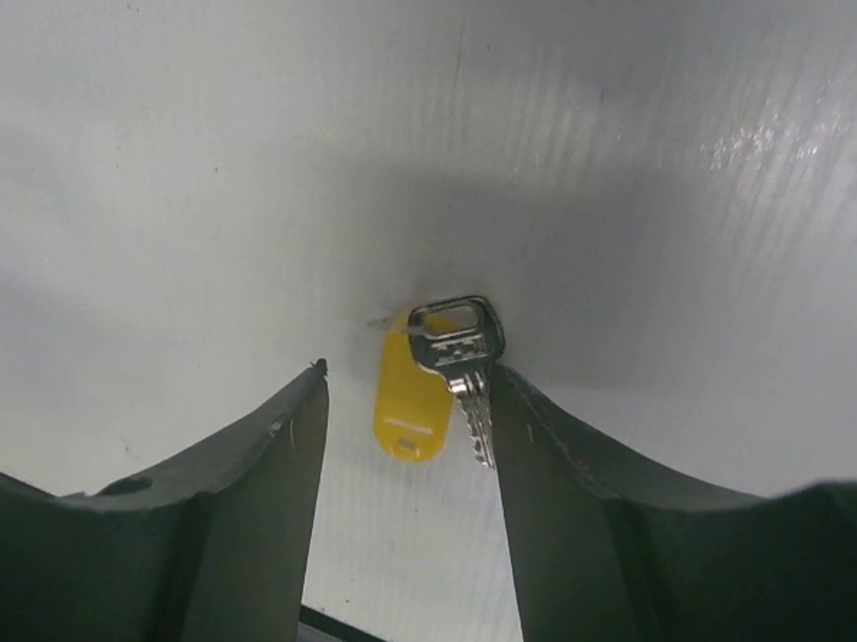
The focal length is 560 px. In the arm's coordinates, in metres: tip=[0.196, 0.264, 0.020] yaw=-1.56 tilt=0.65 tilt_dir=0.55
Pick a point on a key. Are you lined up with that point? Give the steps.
Key: pixel (415, 406)
Going straight down, the gripper lands at: (415, 369)
Gap right in the image ≈ 0.000 m
Gap up in the image ≈ -0.011 m
Image right, in the arm's axes = (cos(yaw), sin(yaw)) = (cos(-1.56), sin(-1.56)) = (0.011, -1.000)
Image up, in the arm's axes = (-sin(yaw), cos(yaw)) = (1.000, 0.011)
Move = gap right × image right + gap up × image up = 0.000 × (0.011, -1.000) + (-0.011) × (1.000, 0.011) = (-0.011, 0.000) m
Goal = tip + move = (0.196, 0.264) + (-0.011, 0.000) = (0.185, 0.264) m
Length of the move = √((-0.011)² + 0.000²) = 0.011 m
Lined up (within 0.02 m)? 0.011 < 0.02, so yes
